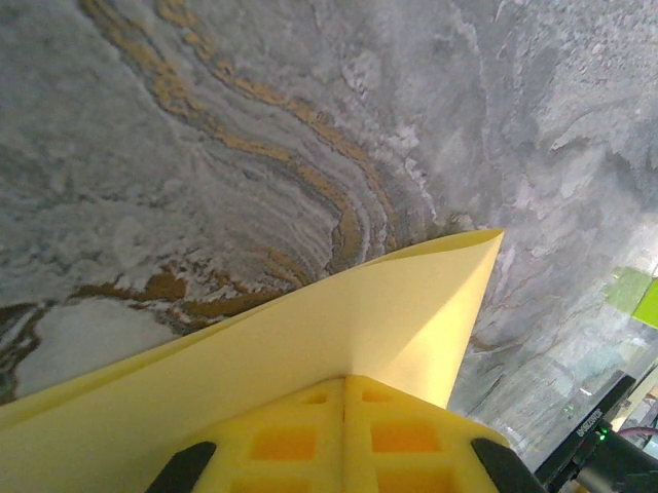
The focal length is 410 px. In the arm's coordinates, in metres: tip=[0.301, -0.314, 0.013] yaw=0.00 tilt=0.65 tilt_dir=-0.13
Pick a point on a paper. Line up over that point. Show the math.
Paper: at (392, 318)
Spot straight below the gripper: (337, 396)
Gap right in the image ≈ 0.013 m
Gap up in the image ≈ 0.019 m
Image right, in the arm's axes = (cos(yaw), sin(yaw)) = (cos(0.00), sin(0.00)) = (1.000, 0.000)
Image up, in the arm's axes = (-sin(yaw), cos(yaw)) = (0.000, 1.000)
Move = gap right · image right + gap up · image up = 0.013 · (1.000, 0.000) + 0.019 · (0.000, 1.000) = (0.013, 0.019) m
New position = tip + move = (0.301, -0.314) + (0.013, 0.019) = (0.314, -0.295) m
Distance to move = √(0.013² + 0.019²) = 0.023 m
Lined up before the move (within 0.02 m)? 0.023 ≥ 0.02, so no
